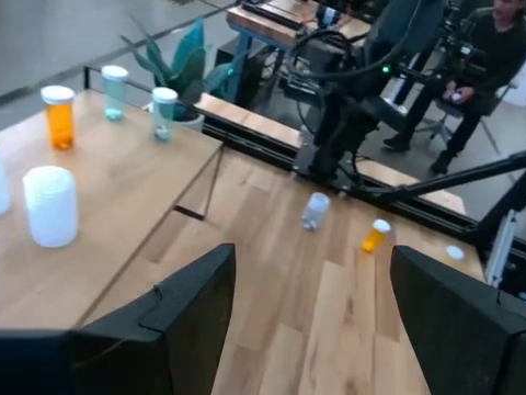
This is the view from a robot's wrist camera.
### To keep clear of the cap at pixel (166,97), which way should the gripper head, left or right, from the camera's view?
right

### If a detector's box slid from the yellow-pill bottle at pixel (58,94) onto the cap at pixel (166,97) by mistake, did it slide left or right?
right

